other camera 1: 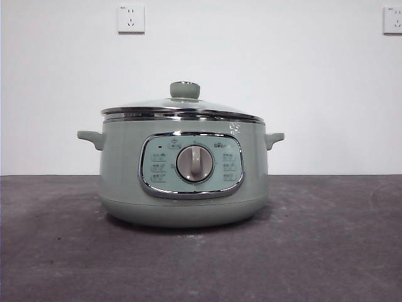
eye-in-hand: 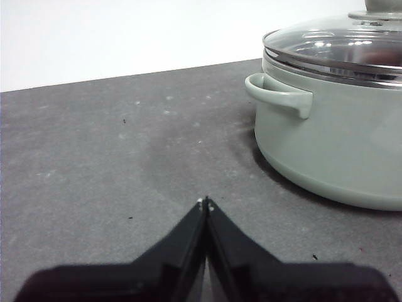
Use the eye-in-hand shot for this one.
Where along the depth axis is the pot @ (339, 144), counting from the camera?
24.5cm
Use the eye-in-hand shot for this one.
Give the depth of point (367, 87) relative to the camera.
21.6cm
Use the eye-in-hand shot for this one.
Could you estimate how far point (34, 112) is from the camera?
54.9cm
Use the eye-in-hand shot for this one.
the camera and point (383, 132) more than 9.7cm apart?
yes
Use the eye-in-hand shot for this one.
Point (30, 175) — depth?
36.9cm
